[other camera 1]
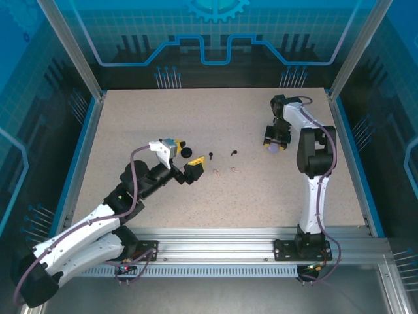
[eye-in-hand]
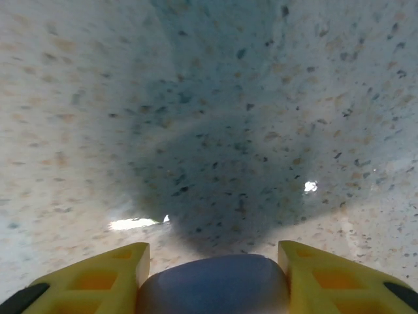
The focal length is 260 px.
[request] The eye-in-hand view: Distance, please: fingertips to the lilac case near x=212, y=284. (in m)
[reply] 0.023 m
